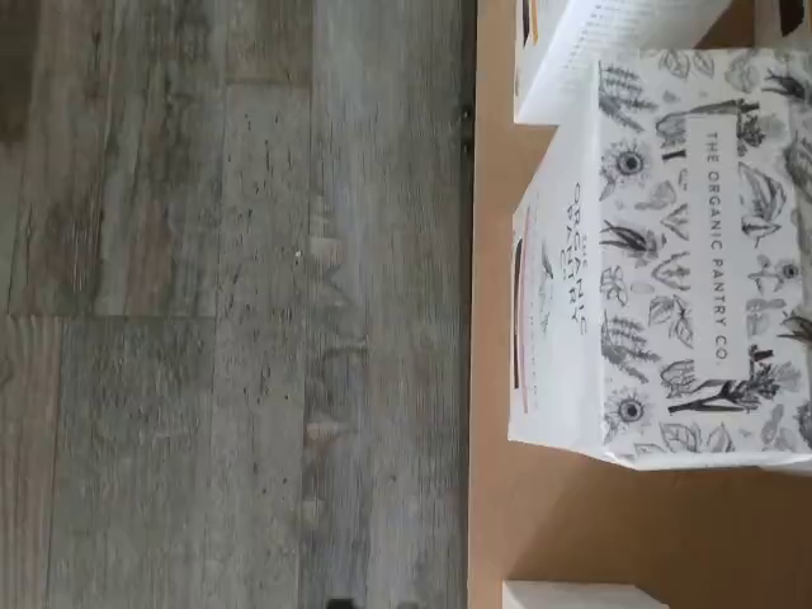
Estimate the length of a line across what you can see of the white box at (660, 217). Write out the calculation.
Physical size: about 12.1 cm
Endpoints: (660, 52), (660, 467)
Apparent size = 467 - 52 = 415 px
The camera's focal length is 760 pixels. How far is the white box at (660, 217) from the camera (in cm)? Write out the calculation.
Depth = focal length * physical size / apparent size = 760 * 12.1 / 415 = 22.2 cm
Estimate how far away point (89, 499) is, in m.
0.447
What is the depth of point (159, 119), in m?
0.482
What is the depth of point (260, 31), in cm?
49.3
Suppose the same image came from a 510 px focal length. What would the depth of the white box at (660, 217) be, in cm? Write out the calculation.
Depth = focal length * physical size / apparent size = 510 * 12.1 / 415 = 14.9 cm
